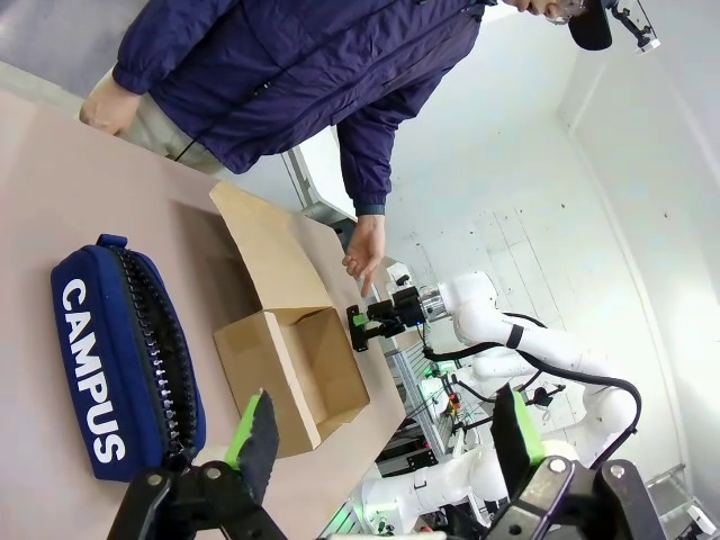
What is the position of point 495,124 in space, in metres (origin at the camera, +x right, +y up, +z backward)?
(1.112, 1.249, -3.077)

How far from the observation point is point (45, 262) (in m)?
0.303

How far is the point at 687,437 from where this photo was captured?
267.8 centimetres

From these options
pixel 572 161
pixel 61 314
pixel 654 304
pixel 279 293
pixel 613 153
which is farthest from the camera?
pixel 572 161

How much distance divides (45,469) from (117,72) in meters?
0.494

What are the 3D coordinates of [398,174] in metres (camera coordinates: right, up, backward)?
(0.332, 0.874, -3.442)

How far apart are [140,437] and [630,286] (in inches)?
147.35

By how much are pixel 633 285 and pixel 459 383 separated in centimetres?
212.0

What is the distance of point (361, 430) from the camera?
2.636ft

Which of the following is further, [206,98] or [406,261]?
[406,261]

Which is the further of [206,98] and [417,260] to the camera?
[417,260]

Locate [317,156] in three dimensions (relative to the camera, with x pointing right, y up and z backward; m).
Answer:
(-0.151, 0.422, -1.398)

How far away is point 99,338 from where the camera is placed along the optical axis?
277mm

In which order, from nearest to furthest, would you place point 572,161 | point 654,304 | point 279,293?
point 279,293
point 654,304
point 572,161

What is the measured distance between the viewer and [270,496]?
0.466m

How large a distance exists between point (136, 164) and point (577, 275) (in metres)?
3.449

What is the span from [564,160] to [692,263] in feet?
5.002

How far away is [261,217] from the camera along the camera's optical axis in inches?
24.75

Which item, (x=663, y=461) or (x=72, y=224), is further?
(x=663, y=461)

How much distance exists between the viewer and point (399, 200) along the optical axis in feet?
11.757

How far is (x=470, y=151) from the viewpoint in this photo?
11.211 ft

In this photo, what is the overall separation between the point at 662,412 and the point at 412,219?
299.0 centimetres

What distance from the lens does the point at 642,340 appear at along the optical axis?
2.969m
